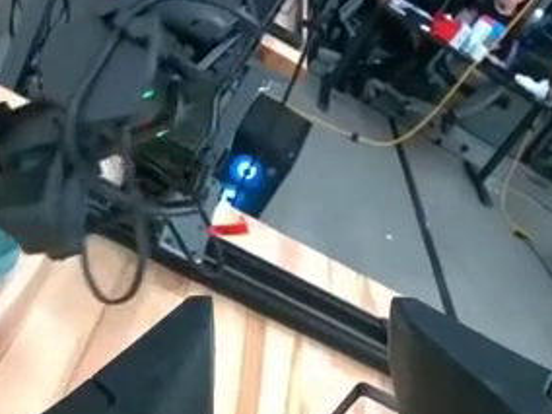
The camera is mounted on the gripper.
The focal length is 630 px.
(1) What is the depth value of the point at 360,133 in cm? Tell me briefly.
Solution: Somewhere near 445 centimetres.
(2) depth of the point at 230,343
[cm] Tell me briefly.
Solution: Around 64 centimetres.
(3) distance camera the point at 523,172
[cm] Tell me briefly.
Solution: Estimated at 499 centimetres.
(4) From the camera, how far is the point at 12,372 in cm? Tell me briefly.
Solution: Roughly 48 centimetres.
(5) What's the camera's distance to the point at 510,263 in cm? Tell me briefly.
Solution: Depth: 399 centimetres.
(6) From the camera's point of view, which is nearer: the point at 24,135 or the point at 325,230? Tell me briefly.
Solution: The point at 24,135, I think.
